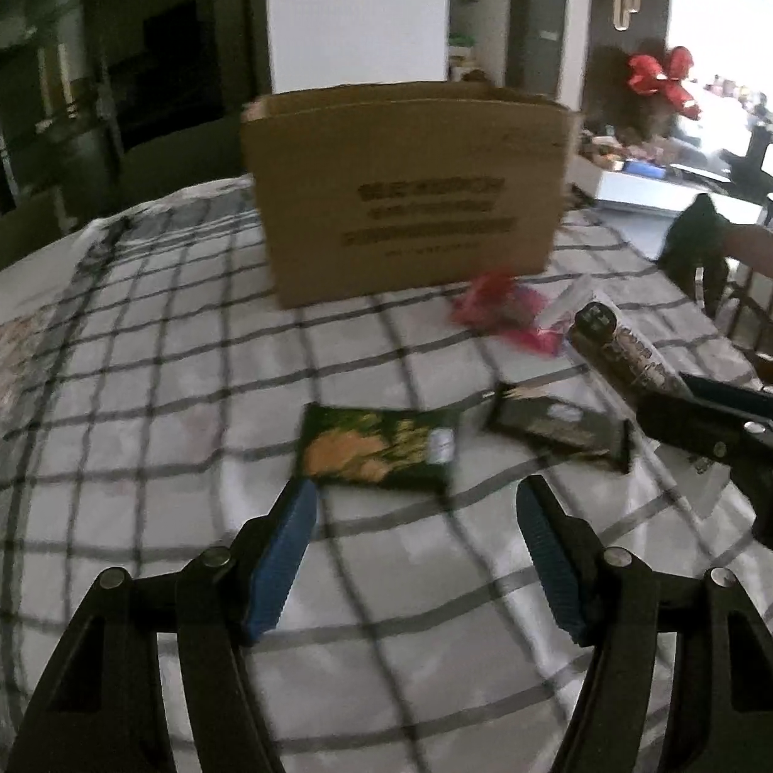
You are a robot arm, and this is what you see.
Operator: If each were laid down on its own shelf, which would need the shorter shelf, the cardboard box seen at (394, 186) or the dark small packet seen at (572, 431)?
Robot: the dark small packet
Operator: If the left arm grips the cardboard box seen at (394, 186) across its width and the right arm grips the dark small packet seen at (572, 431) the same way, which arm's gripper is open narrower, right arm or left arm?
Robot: right arm
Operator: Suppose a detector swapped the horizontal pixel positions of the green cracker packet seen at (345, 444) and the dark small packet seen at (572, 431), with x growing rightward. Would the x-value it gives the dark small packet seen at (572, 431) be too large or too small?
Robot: too small
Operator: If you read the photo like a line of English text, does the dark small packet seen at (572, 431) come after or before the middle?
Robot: after
